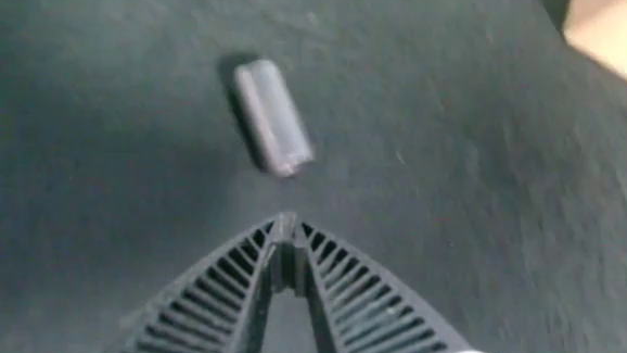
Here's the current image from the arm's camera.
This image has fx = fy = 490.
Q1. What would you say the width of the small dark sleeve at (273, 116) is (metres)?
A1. About 0.016 metres, judging by the image.

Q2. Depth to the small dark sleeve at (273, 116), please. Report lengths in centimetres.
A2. About 15.2 centimetres from the camera.

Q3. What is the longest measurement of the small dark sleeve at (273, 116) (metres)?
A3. I'd say 0.038 metres.

